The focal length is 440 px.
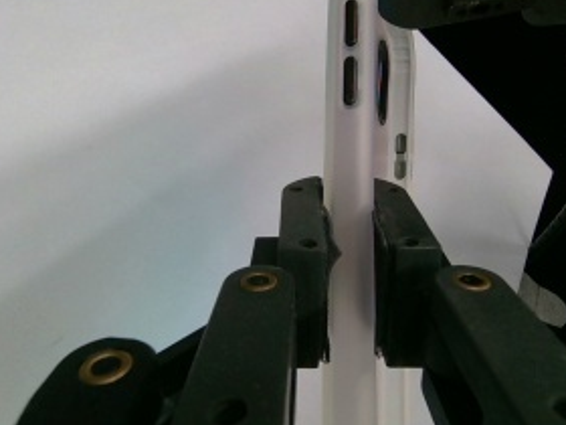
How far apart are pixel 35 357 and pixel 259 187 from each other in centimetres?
13.8

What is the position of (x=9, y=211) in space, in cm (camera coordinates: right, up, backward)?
(-11.1, 0.0, -18.5)

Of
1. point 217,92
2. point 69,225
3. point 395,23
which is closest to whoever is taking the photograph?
point 395,23

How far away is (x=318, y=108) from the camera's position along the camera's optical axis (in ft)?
1.06

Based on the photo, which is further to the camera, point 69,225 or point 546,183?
point 546,183

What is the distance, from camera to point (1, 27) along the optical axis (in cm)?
22.3

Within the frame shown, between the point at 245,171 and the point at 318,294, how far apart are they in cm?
18.3

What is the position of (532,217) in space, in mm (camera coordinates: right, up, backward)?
(246, -5, -414)

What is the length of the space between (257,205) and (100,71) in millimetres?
109

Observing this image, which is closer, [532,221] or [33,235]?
[33,235]

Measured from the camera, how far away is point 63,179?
203 millimetres

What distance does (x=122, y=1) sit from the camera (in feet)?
0.90

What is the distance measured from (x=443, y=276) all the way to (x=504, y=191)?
38.5 cm

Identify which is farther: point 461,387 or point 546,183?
point 546,183

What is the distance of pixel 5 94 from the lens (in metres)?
0.21

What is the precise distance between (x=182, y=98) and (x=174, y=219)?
8.1 centimetres

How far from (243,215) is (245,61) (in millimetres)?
122

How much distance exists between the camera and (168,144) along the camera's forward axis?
0.24 meters

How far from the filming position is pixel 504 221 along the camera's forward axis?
382mm

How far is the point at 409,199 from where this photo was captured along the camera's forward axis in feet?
0.34

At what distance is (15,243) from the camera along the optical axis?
7.09 inches

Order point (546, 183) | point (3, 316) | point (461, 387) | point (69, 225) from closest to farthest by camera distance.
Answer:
point (461, 387) → point (3, 316) → point (69, 225) → point (546, 183)

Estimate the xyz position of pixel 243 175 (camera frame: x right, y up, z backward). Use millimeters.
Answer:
(-22, 22, -257)
